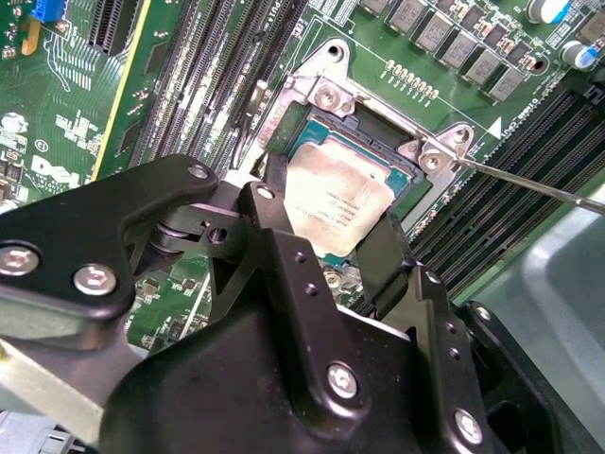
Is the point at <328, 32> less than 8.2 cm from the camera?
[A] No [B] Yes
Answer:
A
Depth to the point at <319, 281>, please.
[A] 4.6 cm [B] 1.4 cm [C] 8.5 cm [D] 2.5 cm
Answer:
C
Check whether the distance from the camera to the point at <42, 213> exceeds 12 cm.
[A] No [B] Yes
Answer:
A
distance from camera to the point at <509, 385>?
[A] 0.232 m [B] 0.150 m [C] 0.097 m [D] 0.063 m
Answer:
C
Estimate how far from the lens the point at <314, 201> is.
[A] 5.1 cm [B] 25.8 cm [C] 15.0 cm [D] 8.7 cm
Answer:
C
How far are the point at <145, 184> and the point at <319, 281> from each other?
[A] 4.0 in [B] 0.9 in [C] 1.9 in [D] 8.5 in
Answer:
C
